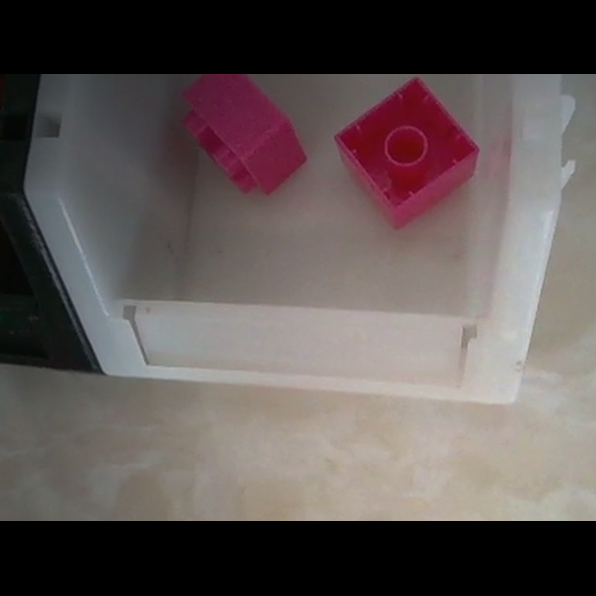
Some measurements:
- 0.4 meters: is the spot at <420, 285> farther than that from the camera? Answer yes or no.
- no
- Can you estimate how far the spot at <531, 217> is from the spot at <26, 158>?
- ~0.117 meters
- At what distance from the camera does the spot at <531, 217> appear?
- ~0.129 meters
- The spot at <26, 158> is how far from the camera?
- ~0.152 meters
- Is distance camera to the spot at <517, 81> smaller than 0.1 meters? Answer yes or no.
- no
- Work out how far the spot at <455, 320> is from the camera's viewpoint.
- ~0.157 meters
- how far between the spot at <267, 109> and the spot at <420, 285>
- ~0.073 meters
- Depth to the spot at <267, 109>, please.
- ~0.191 meters
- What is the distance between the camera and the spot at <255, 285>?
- ~0.215 meters
